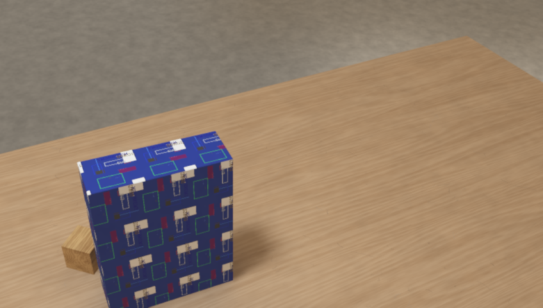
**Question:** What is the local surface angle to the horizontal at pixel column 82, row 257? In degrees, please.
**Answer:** 90

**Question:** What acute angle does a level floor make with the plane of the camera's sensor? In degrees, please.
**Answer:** 52

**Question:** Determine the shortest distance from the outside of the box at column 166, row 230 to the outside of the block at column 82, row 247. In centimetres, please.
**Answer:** 2.7

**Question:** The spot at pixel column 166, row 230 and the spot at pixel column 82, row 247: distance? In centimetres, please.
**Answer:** 18.0

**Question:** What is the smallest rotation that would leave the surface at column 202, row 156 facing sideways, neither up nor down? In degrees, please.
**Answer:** 90

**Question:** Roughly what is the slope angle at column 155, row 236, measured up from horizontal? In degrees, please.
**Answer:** 90

